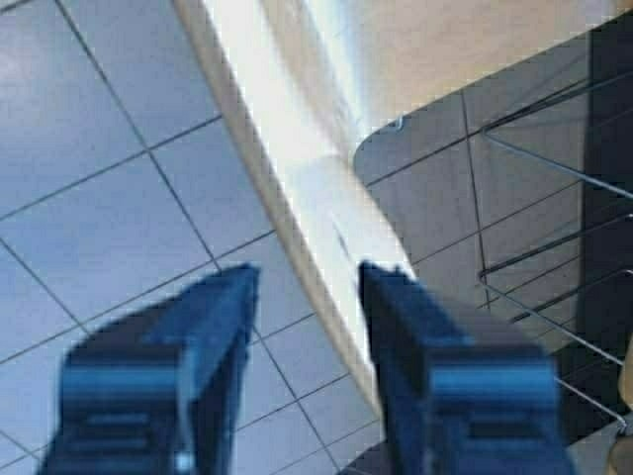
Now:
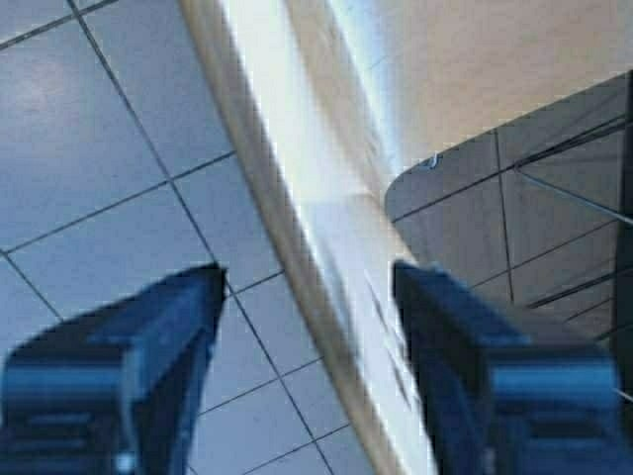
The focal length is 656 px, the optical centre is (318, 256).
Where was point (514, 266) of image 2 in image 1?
[484, 227]
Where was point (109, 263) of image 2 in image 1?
[91, 233]
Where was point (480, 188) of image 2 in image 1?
[449, 150]
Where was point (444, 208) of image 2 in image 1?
[415, 172]
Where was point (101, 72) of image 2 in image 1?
[77, 48]
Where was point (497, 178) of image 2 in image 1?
[466, 140]
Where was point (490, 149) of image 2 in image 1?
[458, 114]
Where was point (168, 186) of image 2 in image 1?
[145, 155]
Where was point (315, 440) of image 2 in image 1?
[297, 400]
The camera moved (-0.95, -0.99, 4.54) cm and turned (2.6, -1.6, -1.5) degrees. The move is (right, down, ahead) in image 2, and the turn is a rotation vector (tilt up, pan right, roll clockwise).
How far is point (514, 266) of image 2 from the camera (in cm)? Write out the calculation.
Same point in image 1: (484, 227)
Lens distortion: small
Corrected for the turn = (484, 227) rotated by (-2.6, 1.6, 1.5) degrees = (504, 261)
Shift in x = 504 - 514 = -10 px
Pixels from centre = 504 - 318 = 186 px
Depth = (focal length × move right - pixels from centre × move ahead) / shift = (656 × (-0.95) - 186 × 4.54) / (-10) = (-623.2 - 844.44) / (-10) = -1467.64 / (-10) = 146.8 cm
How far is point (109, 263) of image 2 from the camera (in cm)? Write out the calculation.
Same point in image 1: (91, 233)
Lens distortion: small
Corrected for the turn = (91, 233) rotated by (-2.6, 1.6, 1.5) degrees = (112, 257)
Shift in y = 257 - 263 = -6 px, too small to triangulate
Depth by eye ≈ 112.0 cm
